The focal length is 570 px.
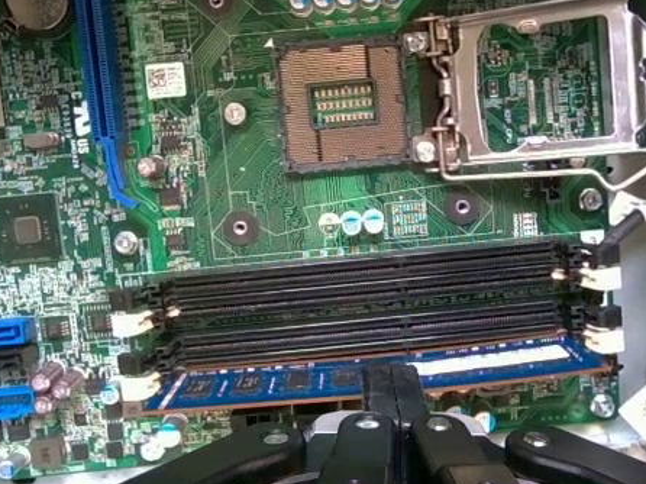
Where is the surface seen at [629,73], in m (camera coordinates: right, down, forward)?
(0.089, -0.049, 0.158)

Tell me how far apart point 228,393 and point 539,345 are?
100 millimetres

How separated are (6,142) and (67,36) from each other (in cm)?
4.1

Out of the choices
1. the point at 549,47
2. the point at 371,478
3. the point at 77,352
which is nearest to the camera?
the point at 371,478

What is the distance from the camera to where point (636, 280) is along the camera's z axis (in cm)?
20.0

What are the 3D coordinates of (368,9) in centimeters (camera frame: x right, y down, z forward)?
(1.5, -7.6, 18.1)

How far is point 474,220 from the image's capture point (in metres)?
0.190

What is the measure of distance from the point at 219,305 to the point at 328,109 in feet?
0.241

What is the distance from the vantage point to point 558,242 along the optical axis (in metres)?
0.184

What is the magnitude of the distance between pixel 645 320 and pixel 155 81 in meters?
0.190

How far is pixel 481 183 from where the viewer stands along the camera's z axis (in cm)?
18.8

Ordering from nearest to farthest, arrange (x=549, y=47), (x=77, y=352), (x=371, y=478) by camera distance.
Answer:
(x=371, y=478) → (x=549, y=47) → (x=77, y=352)

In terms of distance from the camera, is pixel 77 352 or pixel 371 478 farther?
pixel 77 352

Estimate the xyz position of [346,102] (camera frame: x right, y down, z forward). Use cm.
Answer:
(0.8, -4.6, 18.6)

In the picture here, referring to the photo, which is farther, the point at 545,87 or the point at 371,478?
the point at 545,87

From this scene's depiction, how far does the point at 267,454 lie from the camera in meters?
0.105

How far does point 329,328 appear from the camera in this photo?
193 mm

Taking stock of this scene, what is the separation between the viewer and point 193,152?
0.190m

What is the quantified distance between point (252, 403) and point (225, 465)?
0.245ft

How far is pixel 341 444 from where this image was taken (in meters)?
0.108

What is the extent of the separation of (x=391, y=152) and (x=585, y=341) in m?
0.088

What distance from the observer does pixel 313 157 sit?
0.618 ft
